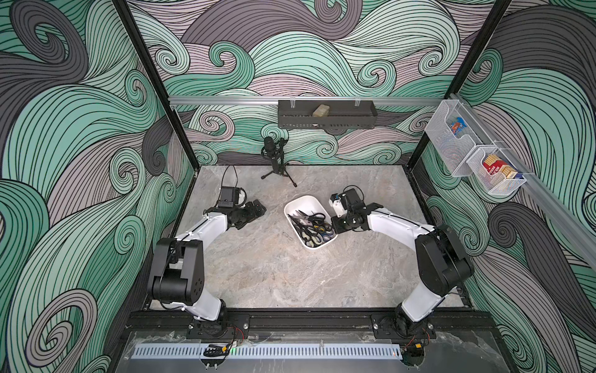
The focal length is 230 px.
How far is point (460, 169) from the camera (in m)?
0.791
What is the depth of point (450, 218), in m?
0.972
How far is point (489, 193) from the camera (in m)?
0.665
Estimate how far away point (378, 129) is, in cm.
111.0
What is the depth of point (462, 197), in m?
0.906
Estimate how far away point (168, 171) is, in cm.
101.9
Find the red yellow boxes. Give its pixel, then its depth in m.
(493, 164), 0.674 m
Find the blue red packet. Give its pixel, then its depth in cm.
(459, 123), 84.8 cm
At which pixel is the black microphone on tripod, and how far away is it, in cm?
(273, 148), 98.2 cm
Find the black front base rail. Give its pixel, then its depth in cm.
(311, 322), 77.2 cm
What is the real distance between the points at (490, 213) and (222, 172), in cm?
115.6
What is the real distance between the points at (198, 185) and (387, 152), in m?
1.014
